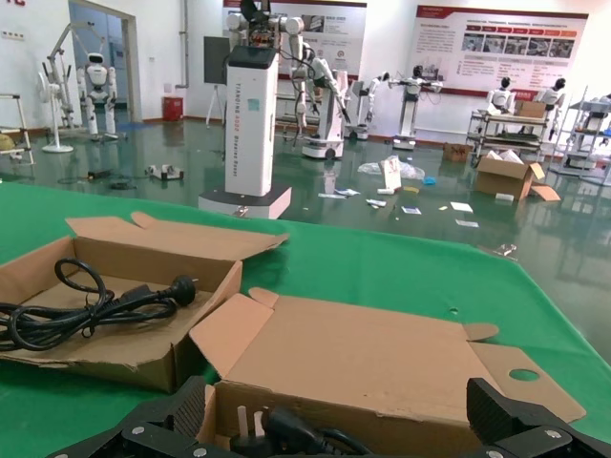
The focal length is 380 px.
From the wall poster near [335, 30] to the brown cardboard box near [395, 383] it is 7097 mm.
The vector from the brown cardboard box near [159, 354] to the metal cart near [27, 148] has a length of 4449 mm.
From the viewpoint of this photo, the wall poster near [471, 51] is 6061 mm away.
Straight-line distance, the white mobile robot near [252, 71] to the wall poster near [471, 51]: 5169 mm.
